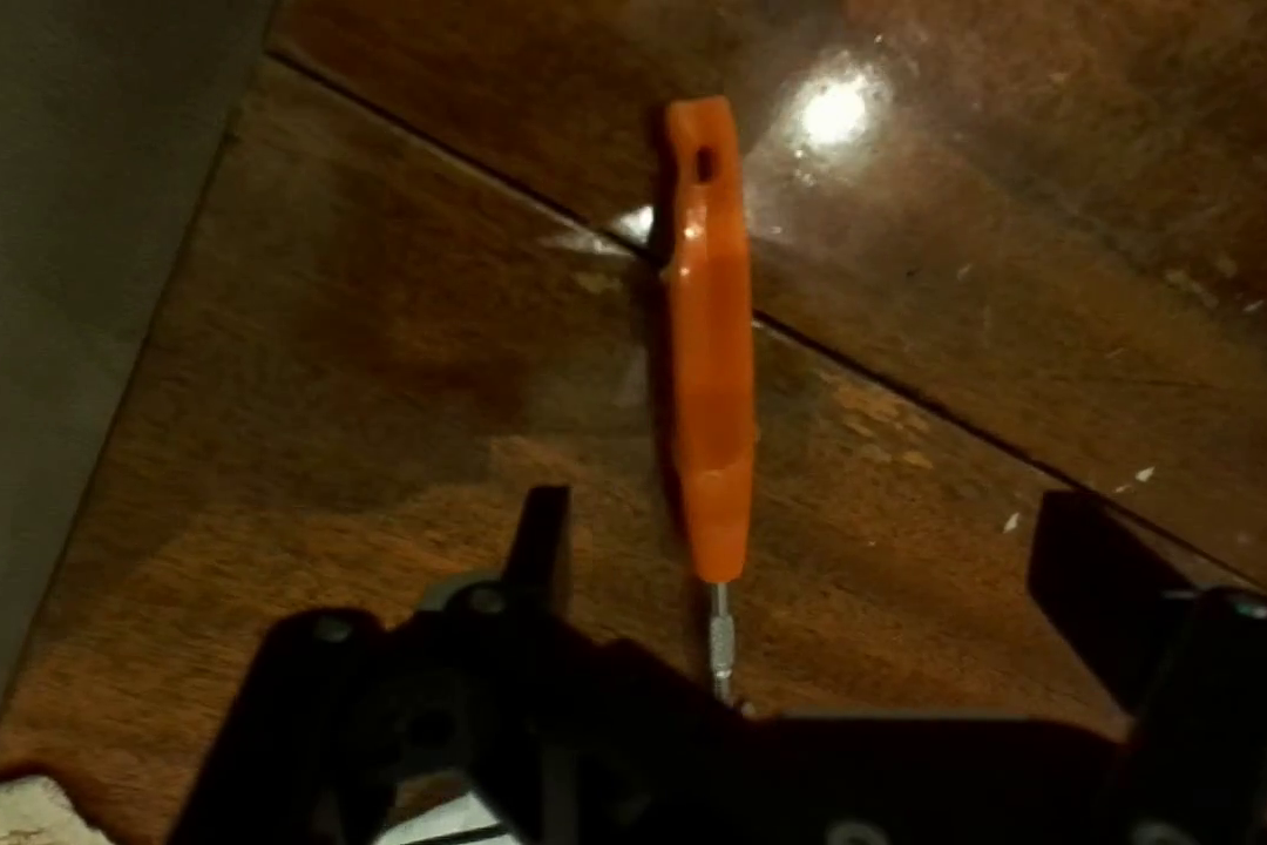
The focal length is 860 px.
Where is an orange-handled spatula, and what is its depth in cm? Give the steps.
Location: (712, 376)
Edges: (669, 402), (755, 398)
Size in the image = √((755 - 669)² + (402 - 398)²) = 86 px
Real size ≈ 1.8 cm
Depth = focal length · real size / size in the image = 860 · 1.8 / 86 = 18.0 cm
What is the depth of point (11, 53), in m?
0.73
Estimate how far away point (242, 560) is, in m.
0.18
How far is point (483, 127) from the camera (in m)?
0.16
